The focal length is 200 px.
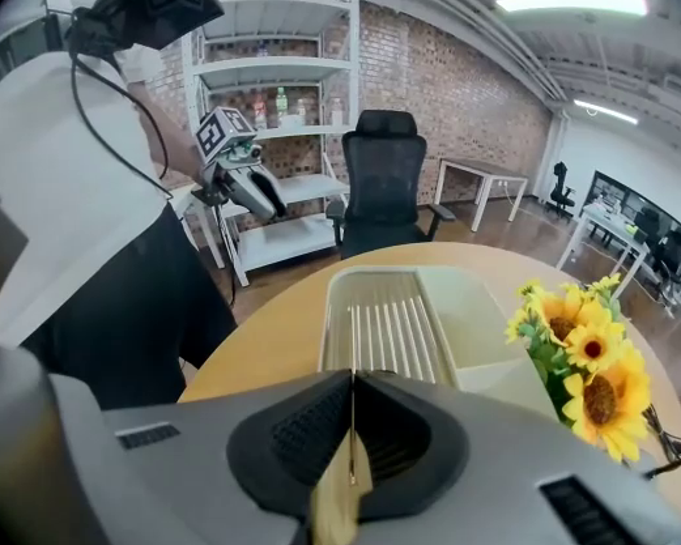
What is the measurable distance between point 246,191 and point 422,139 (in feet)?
3.85

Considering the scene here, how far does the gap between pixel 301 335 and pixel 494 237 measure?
2683mm

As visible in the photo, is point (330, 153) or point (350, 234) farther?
point (330, 153)

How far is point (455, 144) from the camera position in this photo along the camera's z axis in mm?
2201

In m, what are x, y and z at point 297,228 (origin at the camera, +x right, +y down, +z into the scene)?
(-0.418, -0.429, 1.870)

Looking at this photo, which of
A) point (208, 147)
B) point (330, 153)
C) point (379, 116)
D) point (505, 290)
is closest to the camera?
point (208, 147)

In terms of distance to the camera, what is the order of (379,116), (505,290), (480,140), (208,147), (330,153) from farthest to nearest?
(480,140) > (330,153) > (379,116) > (505,290) > (208,147)

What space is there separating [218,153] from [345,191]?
4.089 feet

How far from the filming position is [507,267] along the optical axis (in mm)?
387

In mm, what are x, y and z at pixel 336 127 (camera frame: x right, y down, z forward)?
(-35, -905, 1075)

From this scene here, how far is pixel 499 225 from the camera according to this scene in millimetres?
2263

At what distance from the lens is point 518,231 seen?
2.12m

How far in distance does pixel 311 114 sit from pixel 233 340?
198.7 centimetres

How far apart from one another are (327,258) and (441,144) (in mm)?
2141

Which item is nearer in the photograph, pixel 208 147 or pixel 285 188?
pixel 208 147

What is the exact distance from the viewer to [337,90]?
1424 mm

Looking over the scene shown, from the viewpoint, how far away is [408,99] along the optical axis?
5.507 feet

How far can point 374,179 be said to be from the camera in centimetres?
112.0

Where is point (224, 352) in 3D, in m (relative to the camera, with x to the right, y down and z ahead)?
(-0.171, 0.115, 0.256)

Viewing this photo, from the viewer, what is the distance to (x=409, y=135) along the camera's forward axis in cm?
98.6

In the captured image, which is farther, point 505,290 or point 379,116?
point 379,116

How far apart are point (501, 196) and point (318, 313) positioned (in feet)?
14.95

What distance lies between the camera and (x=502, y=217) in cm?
246.7
